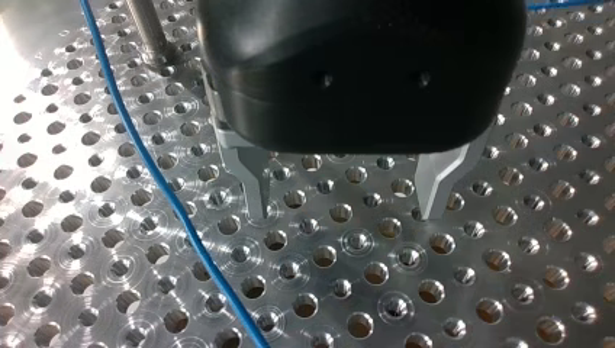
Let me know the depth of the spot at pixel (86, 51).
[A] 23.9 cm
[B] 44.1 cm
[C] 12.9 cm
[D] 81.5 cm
[A] 23.9 cm
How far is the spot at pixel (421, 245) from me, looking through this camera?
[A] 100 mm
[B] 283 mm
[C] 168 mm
[C] 168 mm
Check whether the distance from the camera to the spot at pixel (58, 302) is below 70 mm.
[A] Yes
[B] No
[B] No
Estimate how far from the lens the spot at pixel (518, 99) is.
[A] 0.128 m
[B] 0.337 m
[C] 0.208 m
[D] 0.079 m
[C] 0.208 m
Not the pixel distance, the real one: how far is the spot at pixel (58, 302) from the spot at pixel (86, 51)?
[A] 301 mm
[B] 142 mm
[B] 142 mm
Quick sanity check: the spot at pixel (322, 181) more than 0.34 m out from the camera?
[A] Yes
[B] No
[B] No
